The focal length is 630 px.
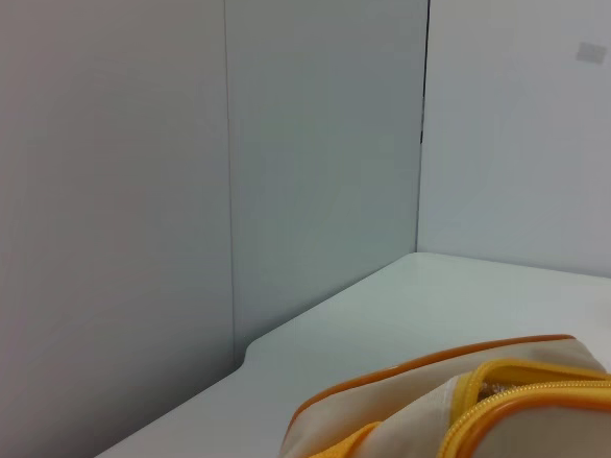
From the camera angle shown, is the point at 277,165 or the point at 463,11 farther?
the point at 463,11

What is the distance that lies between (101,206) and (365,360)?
269 mm

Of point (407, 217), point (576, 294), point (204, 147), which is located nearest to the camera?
point (204, 147)

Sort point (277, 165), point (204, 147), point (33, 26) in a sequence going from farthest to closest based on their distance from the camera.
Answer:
point (277, 165) → point (204, 147) → point (33, 26)

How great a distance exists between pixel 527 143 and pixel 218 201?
461 millimetres

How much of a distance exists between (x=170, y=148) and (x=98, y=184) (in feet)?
0.239

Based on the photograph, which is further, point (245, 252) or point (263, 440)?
point (245, 252)

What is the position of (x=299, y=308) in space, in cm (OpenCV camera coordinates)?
(-0.6, 8.5, 67.6)

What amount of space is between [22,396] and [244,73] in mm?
309

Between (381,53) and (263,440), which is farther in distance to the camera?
(381,53)

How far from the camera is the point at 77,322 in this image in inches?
16.89

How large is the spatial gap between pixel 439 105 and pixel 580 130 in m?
0.178

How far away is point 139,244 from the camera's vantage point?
468mm

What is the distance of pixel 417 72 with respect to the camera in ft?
2.787

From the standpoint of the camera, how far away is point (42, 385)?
41.2 centimetres

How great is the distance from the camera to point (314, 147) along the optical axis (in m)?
0.658

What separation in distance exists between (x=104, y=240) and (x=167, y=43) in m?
0.151

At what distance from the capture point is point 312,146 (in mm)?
654

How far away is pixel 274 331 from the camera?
0.626 meters

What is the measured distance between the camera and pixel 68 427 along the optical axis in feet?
1.420

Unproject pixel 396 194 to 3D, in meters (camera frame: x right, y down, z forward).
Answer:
(0.121, -0.046, 0.849)

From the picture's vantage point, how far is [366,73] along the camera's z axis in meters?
0.730

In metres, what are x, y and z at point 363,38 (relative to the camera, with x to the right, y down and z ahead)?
(0.064, -0.212, 0.715)
